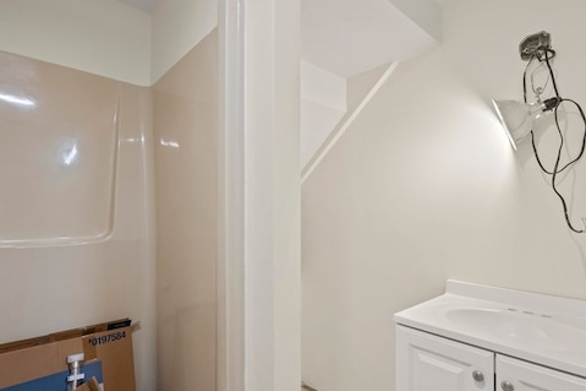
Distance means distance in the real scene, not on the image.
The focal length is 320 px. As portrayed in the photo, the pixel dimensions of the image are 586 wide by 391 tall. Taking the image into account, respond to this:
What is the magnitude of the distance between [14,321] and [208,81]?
4.04 ft

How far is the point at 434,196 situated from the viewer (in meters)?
1.77

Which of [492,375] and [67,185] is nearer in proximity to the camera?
[492,375]

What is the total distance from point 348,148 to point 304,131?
0.32 m

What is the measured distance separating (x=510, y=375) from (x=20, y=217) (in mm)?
1927

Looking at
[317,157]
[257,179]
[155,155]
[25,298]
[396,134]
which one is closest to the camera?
[257,179]

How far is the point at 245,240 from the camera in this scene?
1000 mm

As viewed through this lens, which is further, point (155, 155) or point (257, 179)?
point (155, 155)

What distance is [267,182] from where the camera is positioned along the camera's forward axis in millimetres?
943

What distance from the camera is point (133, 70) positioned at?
5.35 ft

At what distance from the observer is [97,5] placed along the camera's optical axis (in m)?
1.55

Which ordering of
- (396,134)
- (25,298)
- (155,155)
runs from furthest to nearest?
(396,134) → (155,155) → (25,298)

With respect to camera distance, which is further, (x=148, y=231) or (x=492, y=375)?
(x=148, y=231)

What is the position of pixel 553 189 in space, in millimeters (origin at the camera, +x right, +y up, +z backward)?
(1126, 21, -1430)

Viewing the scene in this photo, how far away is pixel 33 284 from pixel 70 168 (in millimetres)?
512

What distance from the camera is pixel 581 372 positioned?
3.09 ft

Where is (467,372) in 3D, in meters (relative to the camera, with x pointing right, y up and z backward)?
(0.64, -0.65, -1.16)

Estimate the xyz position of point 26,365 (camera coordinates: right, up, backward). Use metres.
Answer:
(-1.02, -0.65, -1.15)

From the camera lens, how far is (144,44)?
1683 millimetres

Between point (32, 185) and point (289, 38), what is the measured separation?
120 centimetres

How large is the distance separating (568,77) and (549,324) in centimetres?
103

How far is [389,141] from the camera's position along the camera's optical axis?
6.44ft

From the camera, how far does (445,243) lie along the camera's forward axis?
172 cm
